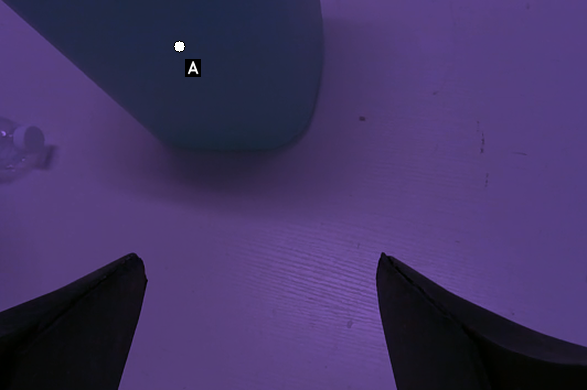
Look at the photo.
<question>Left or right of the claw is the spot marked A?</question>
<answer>left</answer>
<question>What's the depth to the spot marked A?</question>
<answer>27.7 cm</answer>
